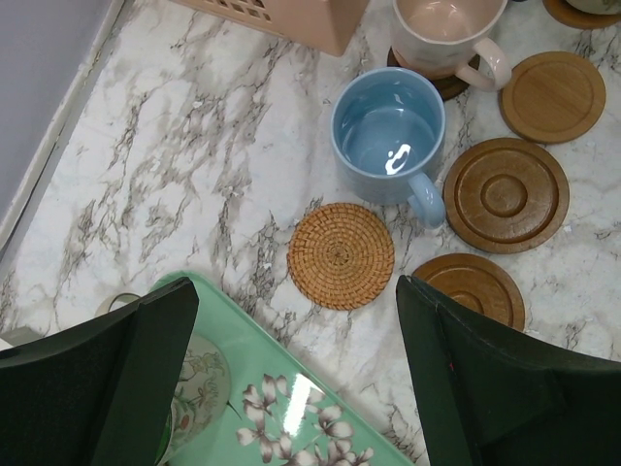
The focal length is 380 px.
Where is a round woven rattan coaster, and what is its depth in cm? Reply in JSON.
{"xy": [342, 249], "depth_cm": 38.2}
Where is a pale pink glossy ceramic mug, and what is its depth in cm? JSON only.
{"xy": [458, 24], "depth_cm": 37.2}
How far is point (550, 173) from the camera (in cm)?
34.5
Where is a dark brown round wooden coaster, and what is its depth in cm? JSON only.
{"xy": [506, 186], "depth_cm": 35.5}
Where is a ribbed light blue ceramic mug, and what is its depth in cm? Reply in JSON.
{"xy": [389, 118], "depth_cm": 36.8}
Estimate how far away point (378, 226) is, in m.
0.377
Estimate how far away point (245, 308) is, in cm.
40.2
